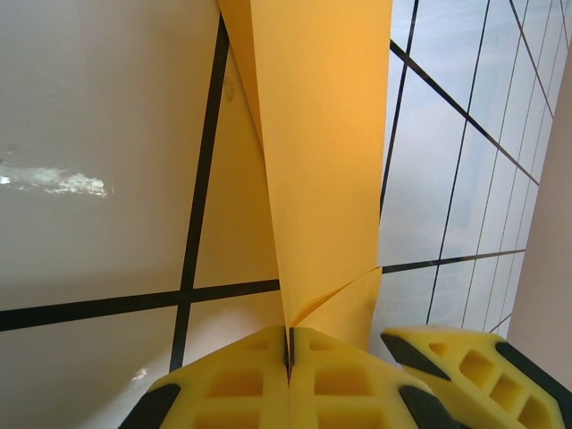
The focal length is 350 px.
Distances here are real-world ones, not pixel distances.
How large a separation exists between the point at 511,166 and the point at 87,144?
40.6cm

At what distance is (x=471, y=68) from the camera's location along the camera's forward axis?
22.6cm

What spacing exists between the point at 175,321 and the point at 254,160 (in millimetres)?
49

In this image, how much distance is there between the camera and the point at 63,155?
0.07 metres

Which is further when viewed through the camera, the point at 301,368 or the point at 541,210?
the point at 541,210

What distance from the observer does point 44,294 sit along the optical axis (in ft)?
0.23

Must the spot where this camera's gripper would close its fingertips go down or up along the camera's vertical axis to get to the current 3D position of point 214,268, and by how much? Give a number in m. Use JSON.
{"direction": "up", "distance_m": 0.020}

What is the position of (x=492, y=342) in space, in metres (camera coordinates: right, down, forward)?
(0.080, 0.048, 0.134)

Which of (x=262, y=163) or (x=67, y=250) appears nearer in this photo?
(x=67, y=250)

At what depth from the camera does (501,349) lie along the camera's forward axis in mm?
132

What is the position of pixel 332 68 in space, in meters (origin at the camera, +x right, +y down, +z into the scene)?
(0.016, -0.049, 0.117)

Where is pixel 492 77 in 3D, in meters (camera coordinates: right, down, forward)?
(0.157, -0.105, 0.264)

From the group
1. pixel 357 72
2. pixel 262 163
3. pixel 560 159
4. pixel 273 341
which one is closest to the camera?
pixel 273 341

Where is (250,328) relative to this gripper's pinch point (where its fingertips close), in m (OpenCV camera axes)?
(-0.012, 0.002, 0.021)

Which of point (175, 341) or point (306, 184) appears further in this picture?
point (306, 184)

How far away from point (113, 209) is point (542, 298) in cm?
67.9

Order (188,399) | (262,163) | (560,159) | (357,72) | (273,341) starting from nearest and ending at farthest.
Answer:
(188,399)
(273,341)
(262,163)
(357,72)
(560,159)

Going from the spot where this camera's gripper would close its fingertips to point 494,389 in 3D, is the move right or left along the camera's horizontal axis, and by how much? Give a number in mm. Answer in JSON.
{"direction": "right", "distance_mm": 76}

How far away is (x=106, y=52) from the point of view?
2.76 inches

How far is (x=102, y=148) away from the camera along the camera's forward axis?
73mm

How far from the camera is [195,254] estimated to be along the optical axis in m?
0.09

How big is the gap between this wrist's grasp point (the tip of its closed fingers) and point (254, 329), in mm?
25

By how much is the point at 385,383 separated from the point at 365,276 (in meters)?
0.10

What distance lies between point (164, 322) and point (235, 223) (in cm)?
3.2

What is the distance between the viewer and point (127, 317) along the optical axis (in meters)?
0.08

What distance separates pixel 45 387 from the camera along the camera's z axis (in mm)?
72

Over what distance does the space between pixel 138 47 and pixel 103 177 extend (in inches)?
1.12
